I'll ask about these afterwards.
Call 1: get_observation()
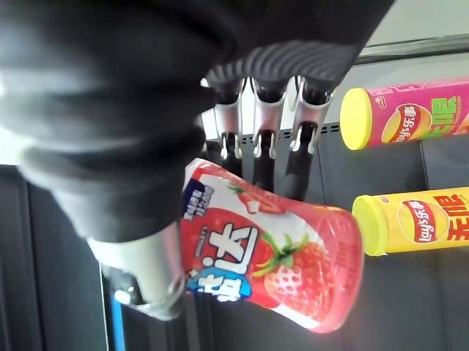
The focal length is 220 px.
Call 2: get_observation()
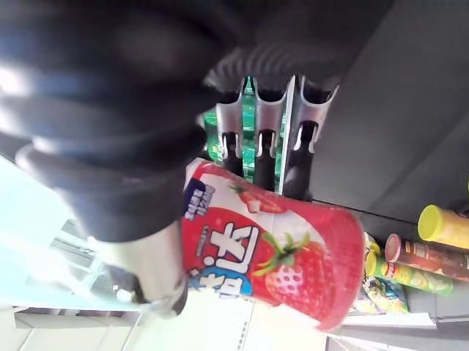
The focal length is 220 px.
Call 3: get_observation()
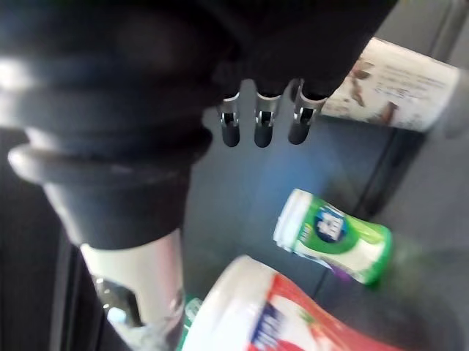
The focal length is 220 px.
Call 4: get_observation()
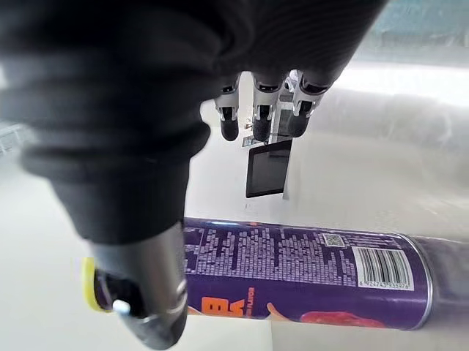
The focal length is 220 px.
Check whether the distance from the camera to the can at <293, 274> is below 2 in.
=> no
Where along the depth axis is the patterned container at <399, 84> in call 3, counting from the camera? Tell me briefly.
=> Approximately 5.5 in.
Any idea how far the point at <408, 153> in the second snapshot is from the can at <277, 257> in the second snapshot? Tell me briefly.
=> That's roughly 20.7 in.
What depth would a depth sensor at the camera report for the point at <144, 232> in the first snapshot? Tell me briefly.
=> Roughly 2.6 in from the viewpoint.
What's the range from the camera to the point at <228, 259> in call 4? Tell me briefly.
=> The camera is 4.6 in from the point at <228, 259> in call 4.
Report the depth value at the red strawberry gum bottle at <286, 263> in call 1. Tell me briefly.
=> The depth is 3.8 in.
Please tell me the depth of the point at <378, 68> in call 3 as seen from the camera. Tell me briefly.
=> Approximately 5.5 in.
